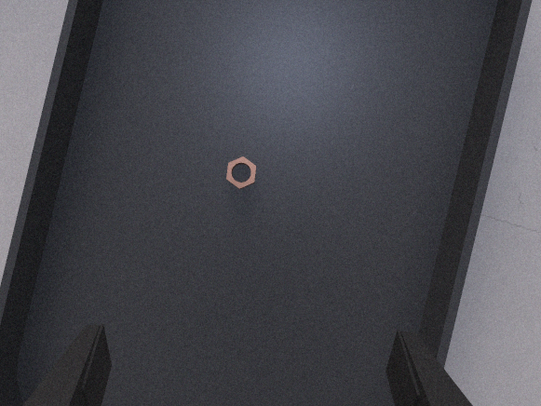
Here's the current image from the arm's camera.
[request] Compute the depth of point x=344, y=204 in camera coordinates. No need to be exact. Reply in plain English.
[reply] Looks like 24 centimeters.
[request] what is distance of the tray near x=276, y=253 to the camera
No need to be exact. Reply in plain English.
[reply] It's 24 centimeters away.
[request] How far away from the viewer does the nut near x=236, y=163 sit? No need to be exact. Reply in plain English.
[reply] 23 centimeters from the camera.
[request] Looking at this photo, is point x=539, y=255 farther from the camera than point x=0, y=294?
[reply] yep
